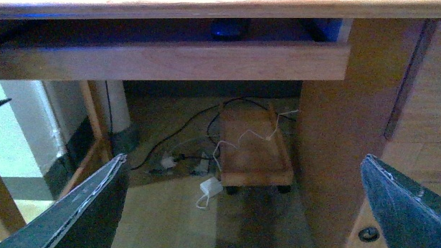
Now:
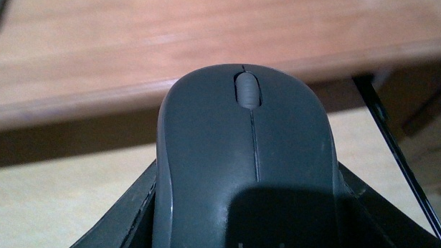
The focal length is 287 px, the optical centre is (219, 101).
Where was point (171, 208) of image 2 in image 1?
moved
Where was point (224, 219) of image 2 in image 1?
out of view
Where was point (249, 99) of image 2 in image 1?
out of view
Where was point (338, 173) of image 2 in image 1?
on the gripper
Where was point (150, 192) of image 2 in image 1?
on the gripper
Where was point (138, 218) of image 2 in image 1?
on the gripper
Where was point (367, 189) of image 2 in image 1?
on the gripper
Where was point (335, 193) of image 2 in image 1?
on the gripper
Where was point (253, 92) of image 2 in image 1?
out of view
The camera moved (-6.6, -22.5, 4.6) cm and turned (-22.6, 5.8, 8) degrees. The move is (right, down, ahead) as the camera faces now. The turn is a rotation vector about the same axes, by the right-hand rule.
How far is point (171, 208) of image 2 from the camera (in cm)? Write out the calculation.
Match in image 1: it moved, so can't triangulate
Depth ≈ 7.1 cm
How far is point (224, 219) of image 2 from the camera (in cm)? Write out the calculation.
Match in image 1: out of view, so can't triangulate
Depth ≈ 6.8 cm
